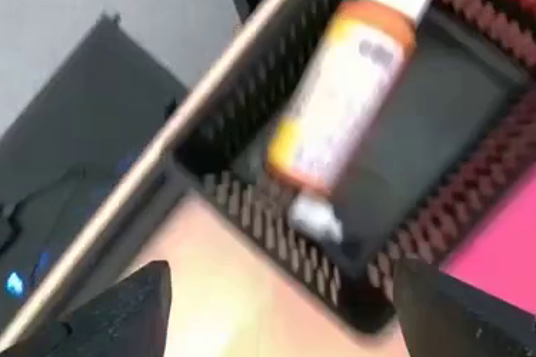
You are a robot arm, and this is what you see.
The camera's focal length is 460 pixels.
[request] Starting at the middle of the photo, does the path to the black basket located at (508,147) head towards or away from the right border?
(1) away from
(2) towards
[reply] (2)
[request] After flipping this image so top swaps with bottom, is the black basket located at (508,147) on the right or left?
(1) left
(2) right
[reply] (2)
